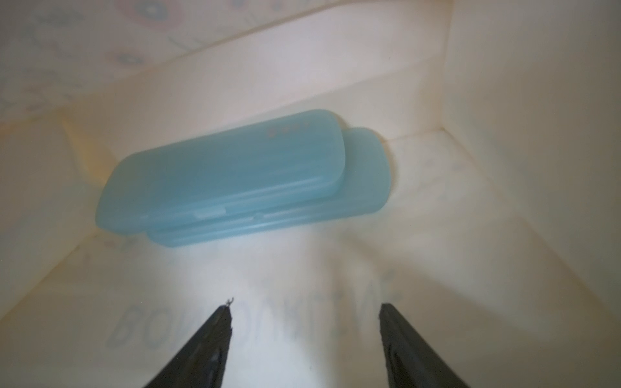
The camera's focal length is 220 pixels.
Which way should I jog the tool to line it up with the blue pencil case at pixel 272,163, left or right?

left

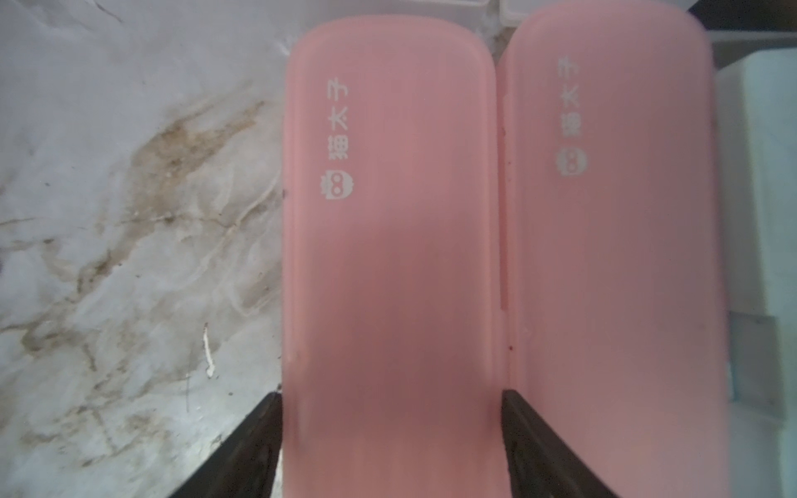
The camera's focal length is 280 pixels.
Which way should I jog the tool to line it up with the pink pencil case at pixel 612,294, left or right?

right

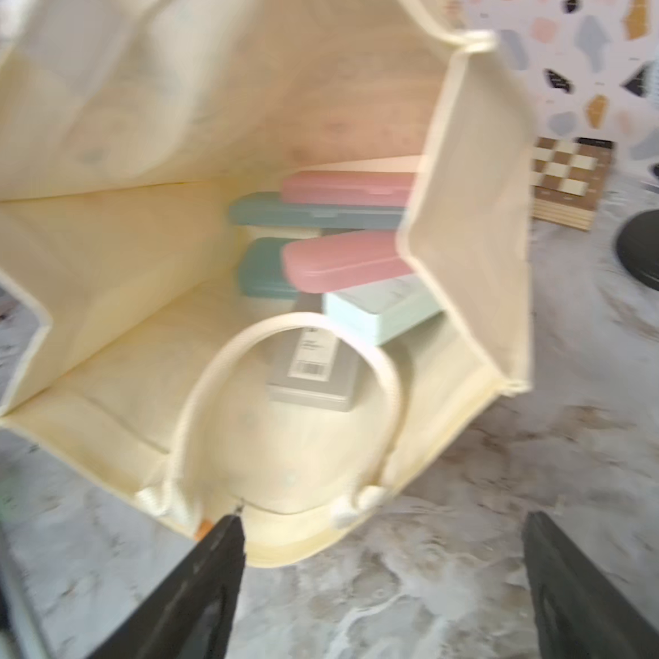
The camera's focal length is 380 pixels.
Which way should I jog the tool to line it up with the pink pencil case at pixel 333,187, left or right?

left

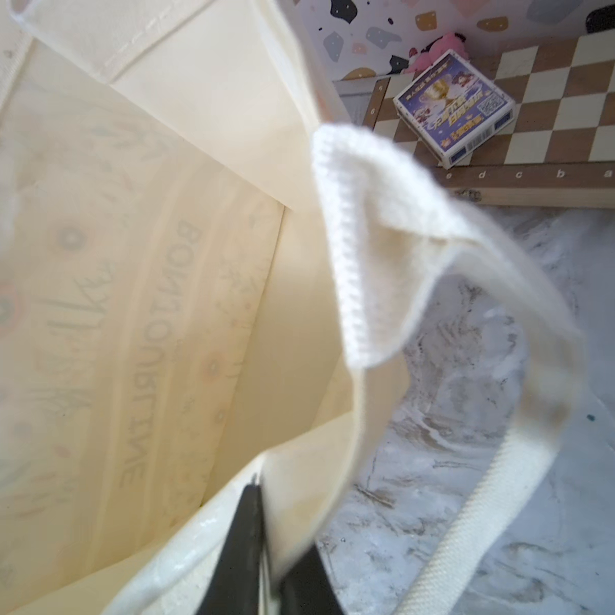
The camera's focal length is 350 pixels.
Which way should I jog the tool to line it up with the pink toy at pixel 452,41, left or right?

right

